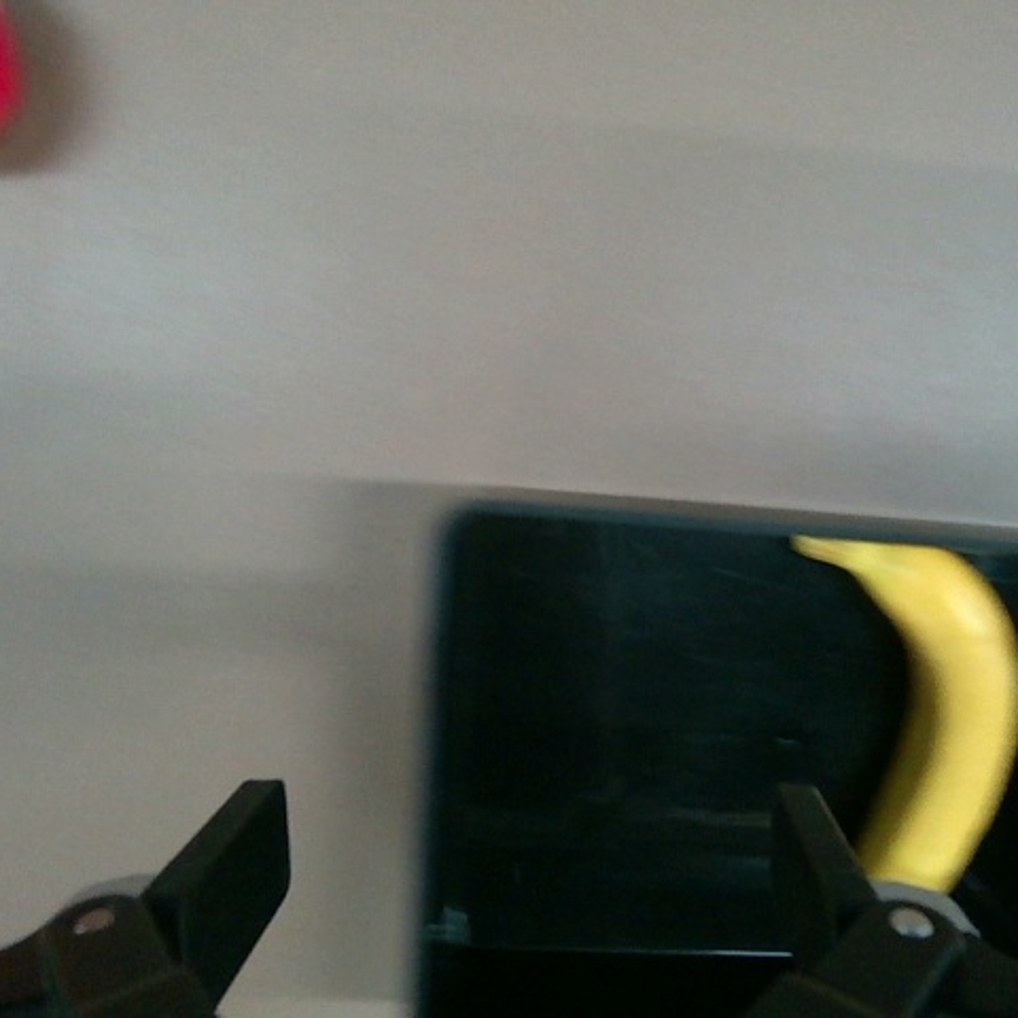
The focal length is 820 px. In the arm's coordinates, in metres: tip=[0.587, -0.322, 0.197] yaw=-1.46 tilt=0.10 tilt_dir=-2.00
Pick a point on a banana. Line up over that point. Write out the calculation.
Banana: pixel (940, 796)
Where the gripper would land: (521, 598)
Error right in the image ~ 0.177 m
Error up in the image ~ -0.086 m
Image right, in the arm's axes = (cos(yaw), sin(yaw)) = (cos(-1.46), sin(-1.46)) = (0.111, -0.994)
Image up, in the arm's axes = (-sin(yaw), cos(yaw)) = (0.994, 0.111)
Move = error right * image right + error up * image up = 0.177 * (0.111, -0.994) + (-0.086) * (0.994, 0.111) = (-0.066, -0.185) m
New position = tip + move = (0.587, -0.322) + (-0.066, -0.185) = (0.521, -0.507) m
Length of the move = sqrt((-0.066)**2 + (-0.185)**2) = 0.196 m
Lined up already (within 0.02 m)? 0.196 >= 0.02, so no
